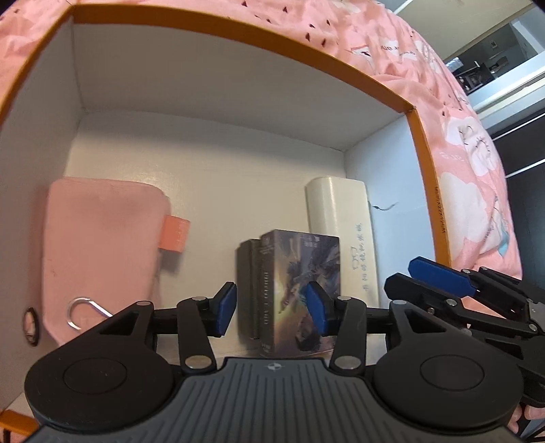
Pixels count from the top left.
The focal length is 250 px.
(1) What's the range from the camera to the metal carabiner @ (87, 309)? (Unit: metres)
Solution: 0.115 m
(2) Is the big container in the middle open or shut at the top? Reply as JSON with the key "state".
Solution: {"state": "open"}
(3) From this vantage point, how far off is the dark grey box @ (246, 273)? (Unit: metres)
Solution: 0.198 m
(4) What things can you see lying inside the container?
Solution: A pink pouch-like item with a metal ring, a dark box, a white case
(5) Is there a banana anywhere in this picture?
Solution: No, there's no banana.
